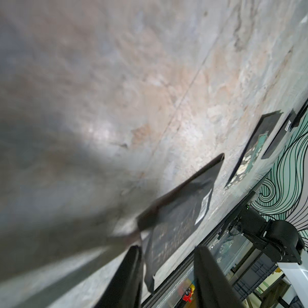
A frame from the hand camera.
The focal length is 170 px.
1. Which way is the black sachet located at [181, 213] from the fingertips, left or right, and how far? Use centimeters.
0.9 right
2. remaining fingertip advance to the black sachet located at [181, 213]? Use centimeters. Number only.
2.5
